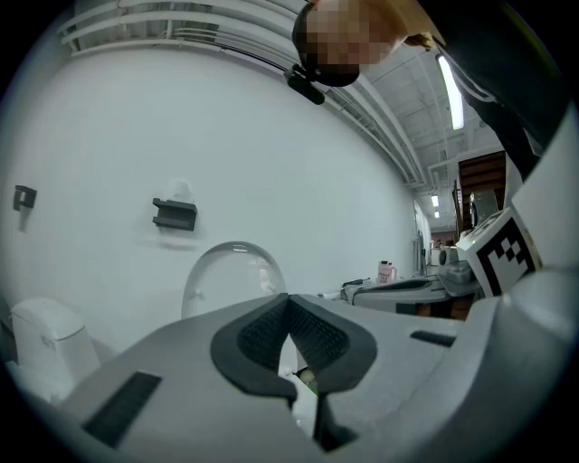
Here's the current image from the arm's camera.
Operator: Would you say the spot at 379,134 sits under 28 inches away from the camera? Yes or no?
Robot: no
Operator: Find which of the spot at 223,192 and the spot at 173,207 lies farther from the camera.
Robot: the spot at 223,192
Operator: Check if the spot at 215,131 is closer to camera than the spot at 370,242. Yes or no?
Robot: yes
